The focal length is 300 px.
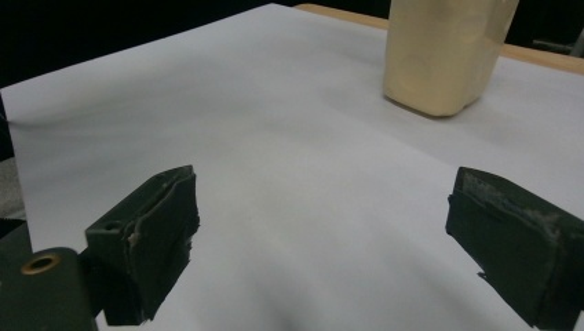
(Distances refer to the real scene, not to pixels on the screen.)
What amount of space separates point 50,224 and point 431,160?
31.0 centimetres

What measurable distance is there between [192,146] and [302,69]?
0.183 meters

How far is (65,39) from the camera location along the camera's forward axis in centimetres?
70.4

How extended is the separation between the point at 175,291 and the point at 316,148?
15.9cm

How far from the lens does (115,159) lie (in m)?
0.287

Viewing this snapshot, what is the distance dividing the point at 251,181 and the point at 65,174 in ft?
0.595

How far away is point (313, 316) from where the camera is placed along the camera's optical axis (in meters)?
0.165

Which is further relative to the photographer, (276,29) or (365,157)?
(276,29)

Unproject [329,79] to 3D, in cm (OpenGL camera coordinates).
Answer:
(4.8, 10.5, -36.3)

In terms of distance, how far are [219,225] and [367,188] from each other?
4.49 inches

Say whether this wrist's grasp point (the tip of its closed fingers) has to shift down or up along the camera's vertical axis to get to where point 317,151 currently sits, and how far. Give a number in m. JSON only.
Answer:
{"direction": "up", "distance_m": 0.022}

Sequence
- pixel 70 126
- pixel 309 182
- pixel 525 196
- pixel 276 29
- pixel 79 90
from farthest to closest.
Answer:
1. pixel 276 29
2. pixel 79 90
3. pixel 70 126
4. pixel 309 182
5. pixel 525 196

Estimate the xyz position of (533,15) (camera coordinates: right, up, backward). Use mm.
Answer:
(1141, 705, -1395)

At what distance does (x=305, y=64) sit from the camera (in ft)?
1.316

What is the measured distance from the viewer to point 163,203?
0.246 ft

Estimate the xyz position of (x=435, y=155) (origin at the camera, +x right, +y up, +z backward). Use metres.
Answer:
(0.121, 0.009, -0.249)

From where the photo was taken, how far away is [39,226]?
23.3cm

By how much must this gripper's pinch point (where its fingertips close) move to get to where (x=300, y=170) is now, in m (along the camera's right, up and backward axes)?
(0.000, 0.005, -0.139)

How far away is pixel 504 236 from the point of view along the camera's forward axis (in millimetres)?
70

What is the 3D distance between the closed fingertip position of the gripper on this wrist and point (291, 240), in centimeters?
9.9

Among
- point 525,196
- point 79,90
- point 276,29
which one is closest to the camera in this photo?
point 525,196

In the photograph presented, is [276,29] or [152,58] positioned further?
[276,29]

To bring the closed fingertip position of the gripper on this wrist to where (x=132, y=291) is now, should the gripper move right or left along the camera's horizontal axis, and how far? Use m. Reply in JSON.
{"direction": "left", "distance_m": 0.044}

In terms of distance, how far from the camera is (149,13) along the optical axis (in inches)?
28.82

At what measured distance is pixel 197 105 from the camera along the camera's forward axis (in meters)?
0.346

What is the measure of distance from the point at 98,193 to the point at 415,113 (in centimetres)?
29.9

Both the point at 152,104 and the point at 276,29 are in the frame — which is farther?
the point at 276,29
